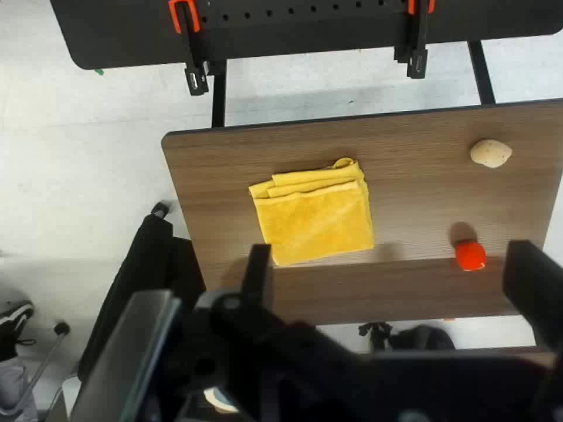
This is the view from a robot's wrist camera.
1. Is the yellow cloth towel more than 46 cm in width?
No
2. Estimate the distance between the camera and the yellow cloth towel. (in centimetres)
69.9 cm
